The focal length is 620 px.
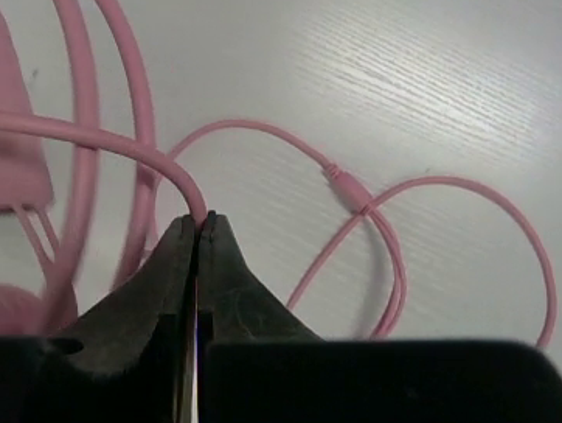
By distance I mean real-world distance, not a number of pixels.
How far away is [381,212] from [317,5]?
133 mm

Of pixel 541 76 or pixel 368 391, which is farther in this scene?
pixel 541 76

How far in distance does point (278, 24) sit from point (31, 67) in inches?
6.17

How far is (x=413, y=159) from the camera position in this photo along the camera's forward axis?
38.1cm

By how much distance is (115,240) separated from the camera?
37.3cm

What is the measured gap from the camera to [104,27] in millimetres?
365

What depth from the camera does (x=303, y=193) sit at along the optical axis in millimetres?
378

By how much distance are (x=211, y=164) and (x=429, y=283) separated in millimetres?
150

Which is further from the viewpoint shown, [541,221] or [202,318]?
[541,221]

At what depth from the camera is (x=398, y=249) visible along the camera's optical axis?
0.38 meters

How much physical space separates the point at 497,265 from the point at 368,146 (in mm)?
105

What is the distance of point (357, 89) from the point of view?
37.7 centimetres

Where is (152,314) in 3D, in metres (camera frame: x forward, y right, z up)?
(0.087, -0.018, -0.015)

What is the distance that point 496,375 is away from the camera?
3.4cm

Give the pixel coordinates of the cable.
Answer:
(36, 126)

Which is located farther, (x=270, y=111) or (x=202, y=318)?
(x=270, y=111)

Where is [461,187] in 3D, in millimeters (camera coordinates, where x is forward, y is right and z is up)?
(383, 109, 15)

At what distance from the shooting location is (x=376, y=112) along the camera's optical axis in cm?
37.8
